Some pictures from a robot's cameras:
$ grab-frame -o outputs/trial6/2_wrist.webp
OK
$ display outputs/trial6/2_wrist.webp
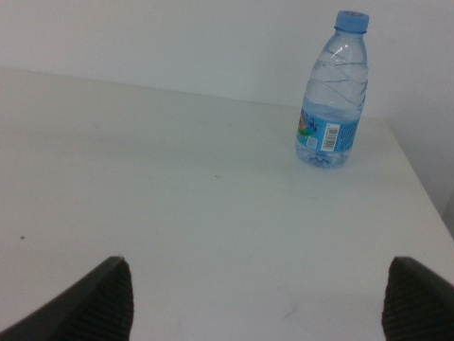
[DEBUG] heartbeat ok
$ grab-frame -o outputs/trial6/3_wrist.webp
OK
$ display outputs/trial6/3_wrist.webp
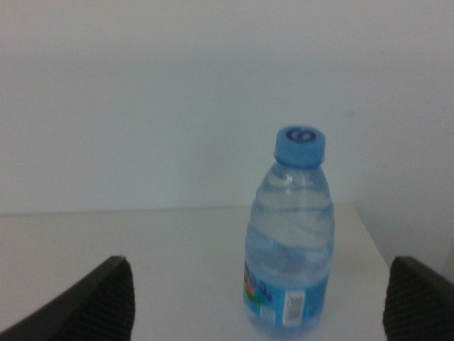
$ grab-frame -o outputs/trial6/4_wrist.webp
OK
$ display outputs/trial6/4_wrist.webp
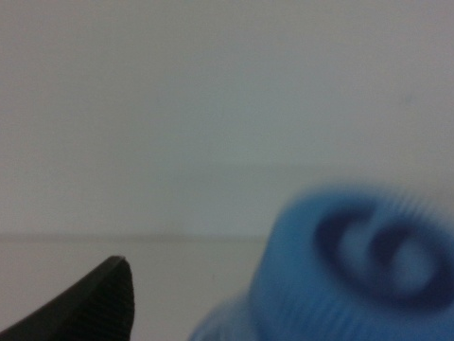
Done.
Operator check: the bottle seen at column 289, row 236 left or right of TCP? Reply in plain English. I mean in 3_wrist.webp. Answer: Right, that's it.
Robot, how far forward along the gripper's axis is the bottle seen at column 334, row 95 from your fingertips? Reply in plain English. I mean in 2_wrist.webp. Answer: Estimated 347 mm.
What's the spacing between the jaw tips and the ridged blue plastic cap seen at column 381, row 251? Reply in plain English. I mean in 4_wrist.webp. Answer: The ridged blue plastic cap seen at column 381, row 251 is 192 mm away.
